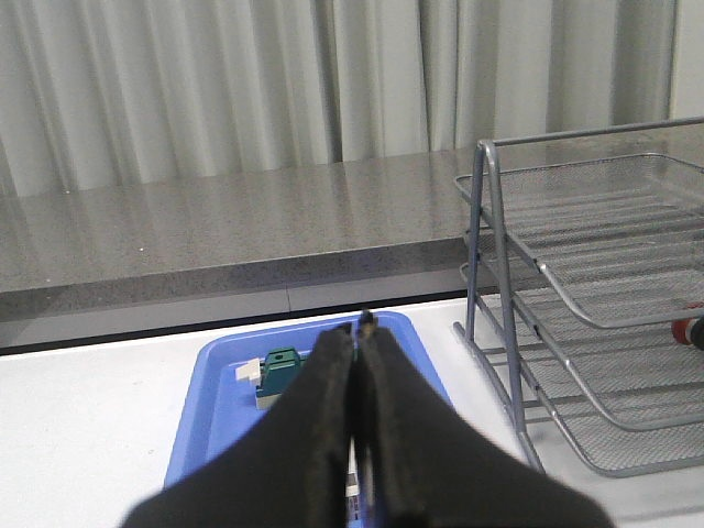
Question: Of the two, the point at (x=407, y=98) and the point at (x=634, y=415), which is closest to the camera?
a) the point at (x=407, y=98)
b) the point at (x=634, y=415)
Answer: b)

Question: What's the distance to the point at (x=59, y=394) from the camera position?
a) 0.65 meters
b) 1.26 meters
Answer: a)

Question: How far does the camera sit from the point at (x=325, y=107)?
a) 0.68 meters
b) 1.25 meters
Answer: b)

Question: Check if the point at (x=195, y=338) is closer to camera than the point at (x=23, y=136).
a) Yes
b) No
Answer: a)

